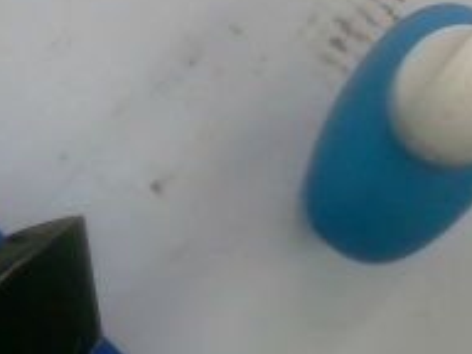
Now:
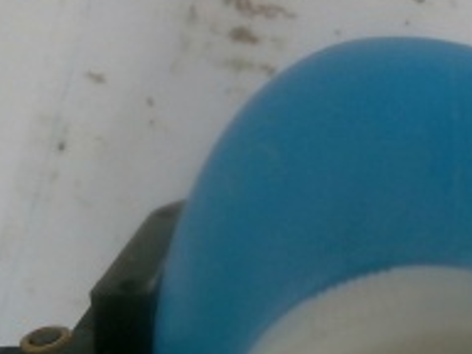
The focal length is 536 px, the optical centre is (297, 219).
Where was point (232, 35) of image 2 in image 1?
[331, 41]
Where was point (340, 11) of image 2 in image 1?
hidden
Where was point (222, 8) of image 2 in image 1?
[332, 23]
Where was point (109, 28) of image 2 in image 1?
[257, 5]
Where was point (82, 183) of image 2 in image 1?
[194, 90]
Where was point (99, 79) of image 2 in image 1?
[237, 32]
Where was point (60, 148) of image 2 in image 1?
[190, 63]
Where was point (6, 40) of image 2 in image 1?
out of view
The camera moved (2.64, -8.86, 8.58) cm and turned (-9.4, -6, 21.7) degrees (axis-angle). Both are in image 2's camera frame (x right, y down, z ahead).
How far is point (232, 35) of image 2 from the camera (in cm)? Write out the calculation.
Same point in image 1: (331, 41)
Lens distortion: small
Without the rotation = (331, 41) rotated by (9.4, 6, -21.7) degrees = (300, -74)
Disparity in y = -74 - 35 = -109 px
Pixels from centre = -74 - 219 = -293 px
Depth = (focal length × move down - pixels from centre × move ahead) / disparity = (536 × (-8.86) - (-293) × 8.58) / (-109) = (-4748.96 - (-2513.94)) / (-109) = -2235.02 / (-109) = 20.5 cm
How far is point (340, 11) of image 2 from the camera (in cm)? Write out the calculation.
Same point in image 1: hidden, so can't triangulate
Estimated depth ≈ 20.1 cm
